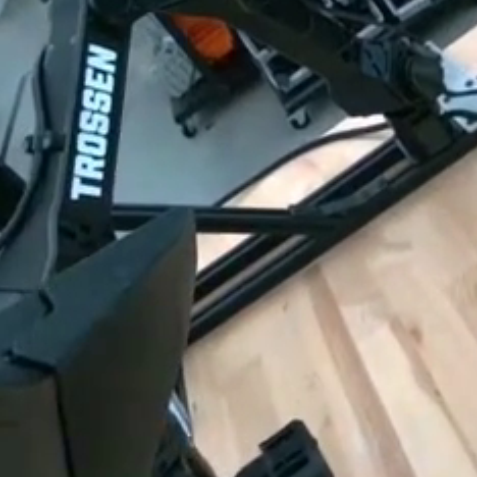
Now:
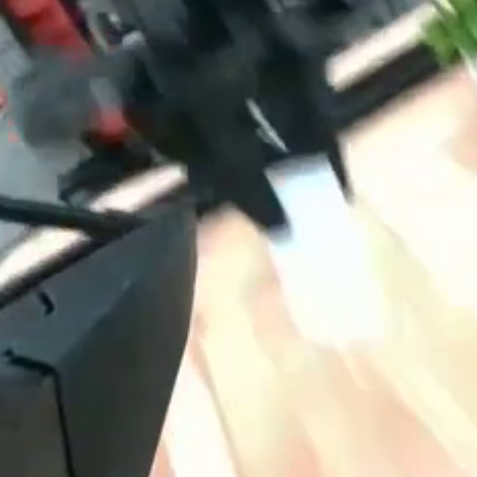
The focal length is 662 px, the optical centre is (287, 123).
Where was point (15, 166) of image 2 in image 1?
[127, 91]
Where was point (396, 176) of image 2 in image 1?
out of view
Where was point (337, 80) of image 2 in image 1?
out of view
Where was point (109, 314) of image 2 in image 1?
on the gripper
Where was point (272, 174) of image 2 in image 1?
out of view
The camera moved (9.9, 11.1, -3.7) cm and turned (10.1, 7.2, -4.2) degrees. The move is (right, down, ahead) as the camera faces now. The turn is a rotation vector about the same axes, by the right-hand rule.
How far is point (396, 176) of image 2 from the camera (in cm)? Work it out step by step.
Same point in image 1: out of view, so can't triangulate
Estimated depth: about 63.8 cm
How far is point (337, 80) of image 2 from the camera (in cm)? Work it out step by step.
Same point in image 1: out of view, so can't triangulate
Estimated depth: about 83.0 cm
